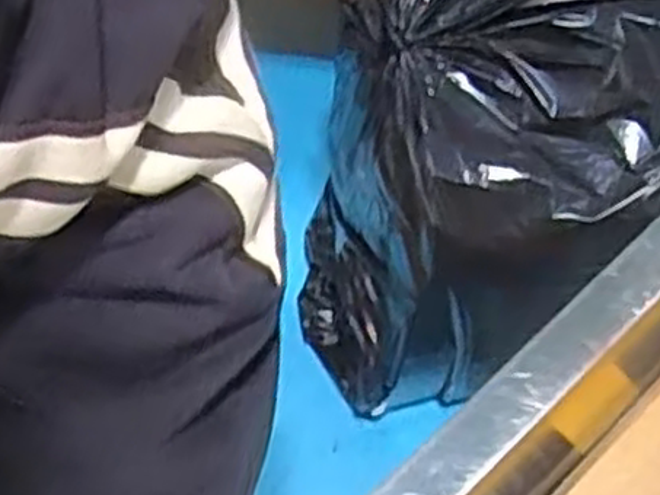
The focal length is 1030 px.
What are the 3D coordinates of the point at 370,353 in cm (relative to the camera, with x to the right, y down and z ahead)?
(4.9, 12.5, 123.2)

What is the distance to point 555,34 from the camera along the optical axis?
0.938m

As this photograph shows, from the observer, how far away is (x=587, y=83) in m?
0.930

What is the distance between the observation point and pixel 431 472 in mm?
500

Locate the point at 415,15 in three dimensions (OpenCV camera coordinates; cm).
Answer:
(8.4, -22.8, 100.2)

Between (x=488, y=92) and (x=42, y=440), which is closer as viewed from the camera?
(x=42, y=440)

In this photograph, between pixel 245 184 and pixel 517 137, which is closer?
pixel 245 184

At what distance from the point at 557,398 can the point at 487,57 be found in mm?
515

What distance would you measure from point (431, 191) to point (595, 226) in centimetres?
15.0

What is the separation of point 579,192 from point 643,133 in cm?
8.0

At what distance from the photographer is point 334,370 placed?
139.3 cm

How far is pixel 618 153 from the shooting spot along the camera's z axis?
36.63 inches

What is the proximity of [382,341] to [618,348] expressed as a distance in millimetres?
649

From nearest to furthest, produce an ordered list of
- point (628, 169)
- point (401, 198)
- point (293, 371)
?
1. point (628, 169)
2. point (401, 198)
3. point (293, 371)

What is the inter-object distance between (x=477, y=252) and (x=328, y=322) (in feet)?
1.615

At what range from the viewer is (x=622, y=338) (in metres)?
0.556

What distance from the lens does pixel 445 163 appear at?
930 mm

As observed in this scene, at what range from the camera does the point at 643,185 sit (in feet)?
3.014

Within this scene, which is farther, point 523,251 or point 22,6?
point 523,251

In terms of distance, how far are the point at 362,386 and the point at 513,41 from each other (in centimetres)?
49.2

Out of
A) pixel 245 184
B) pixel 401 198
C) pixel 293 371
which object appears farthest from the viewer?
pixel 293 371

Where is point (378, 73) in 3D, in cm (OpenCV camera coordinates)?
(4.8, -17.2, 101.4)

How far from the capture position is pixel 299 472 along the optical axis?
137.6 centimetres
